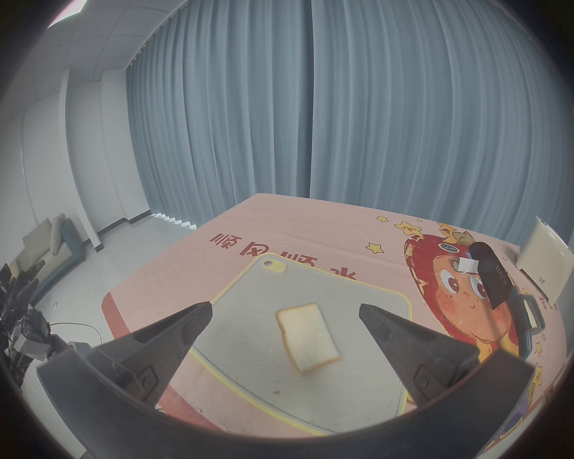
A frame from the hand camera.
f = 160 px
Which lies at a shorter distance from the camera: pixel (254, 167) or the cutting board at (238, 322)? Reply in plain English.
Pretty sure it's the cutting board at (238, 322).
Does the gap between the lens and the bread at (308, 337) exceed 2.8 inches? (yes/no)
Yes
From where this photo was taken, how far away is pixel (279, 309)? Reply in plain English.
7.4 inches from the camera.
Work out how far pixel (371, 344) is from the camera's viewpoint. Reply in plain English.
Maybe 5.4 inches.
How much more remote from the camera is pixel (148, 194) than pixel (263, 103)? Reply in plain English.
Approximately 53.1 inches.
